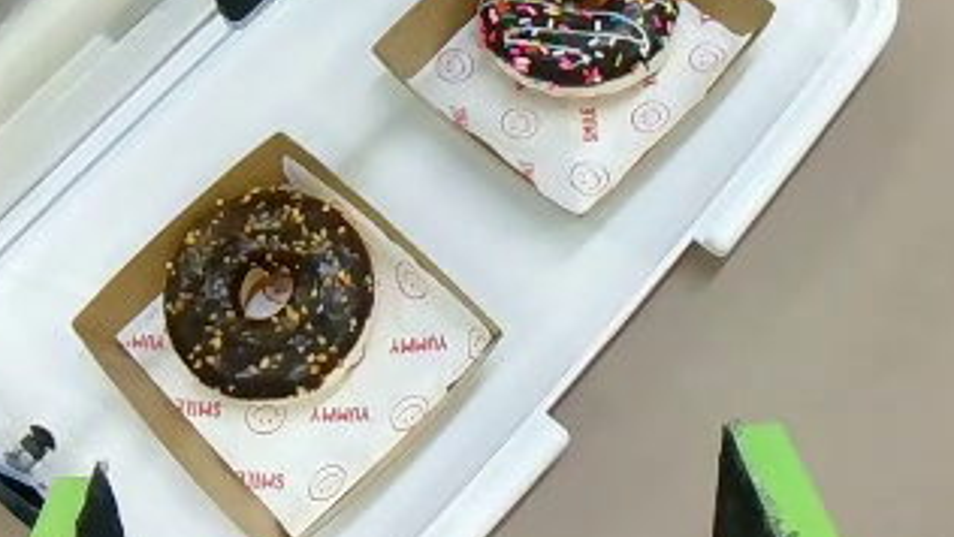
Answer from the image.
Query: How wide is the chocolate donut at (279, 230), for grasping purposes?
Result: 9 cm
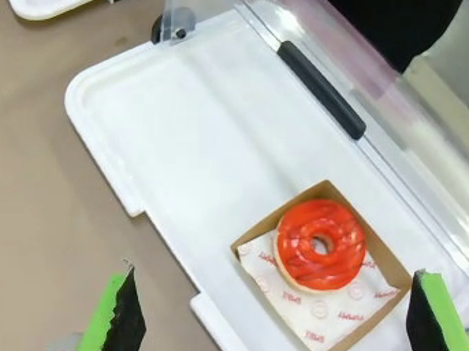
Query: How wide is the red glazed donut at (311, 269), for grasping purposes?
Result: 9 cm
